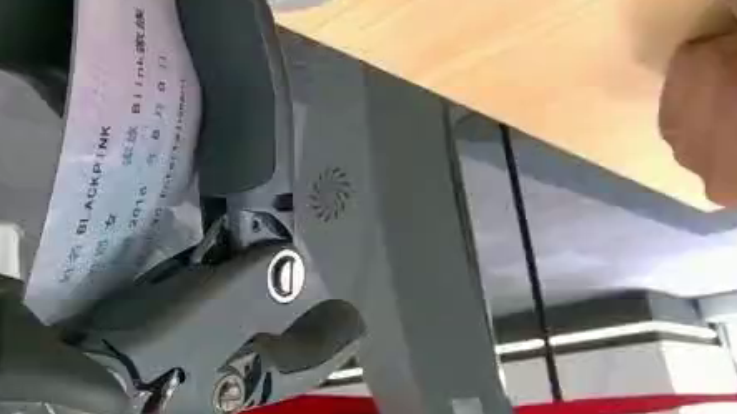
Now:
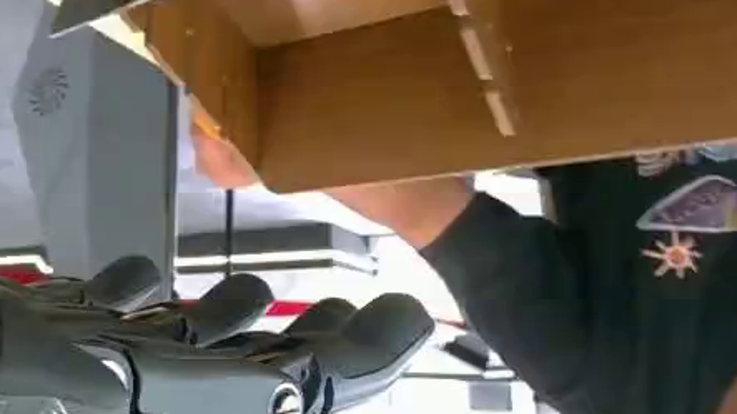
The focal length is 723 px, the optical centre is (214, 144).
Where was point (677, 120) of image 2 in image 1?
out of view
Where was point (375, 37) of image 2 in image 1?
out of view
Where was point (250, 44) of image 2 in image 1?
out of view
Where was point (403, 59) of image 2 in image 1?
out of view
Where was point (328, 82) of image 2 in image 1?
out of view
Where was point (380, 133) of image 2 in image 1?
out of view
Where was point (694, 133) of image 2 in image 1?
out of view
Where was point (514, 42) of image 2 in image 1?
out of view
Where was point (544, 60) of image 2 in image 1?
out of view
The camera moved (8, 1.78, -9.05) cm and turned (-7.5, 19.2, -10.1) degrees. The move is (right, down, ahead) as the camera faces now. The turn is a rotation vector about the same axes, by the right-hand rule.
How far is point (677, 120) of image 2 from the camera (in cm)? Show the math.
Same point in image 1: out of view, so can't triangulate
Depth ≈ 20.9 cm
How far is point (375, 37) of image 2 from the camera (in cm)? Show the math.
Same point in image 1: out of view, so can't triangulate
Depth ≈ 26.9 cm
